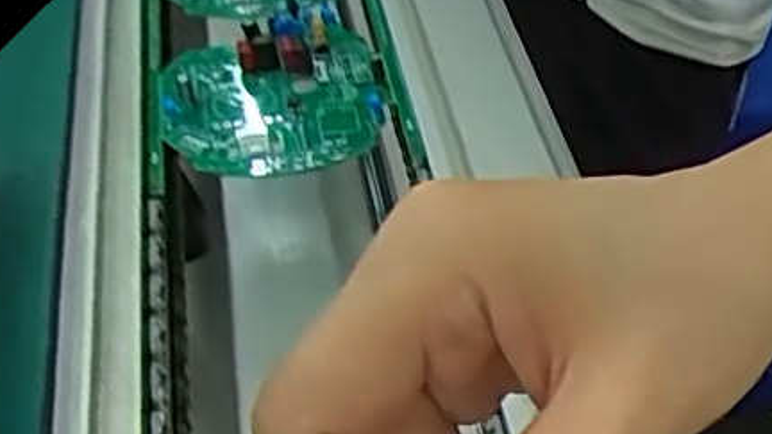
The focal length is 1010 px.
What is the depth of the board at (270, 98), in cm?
37.1
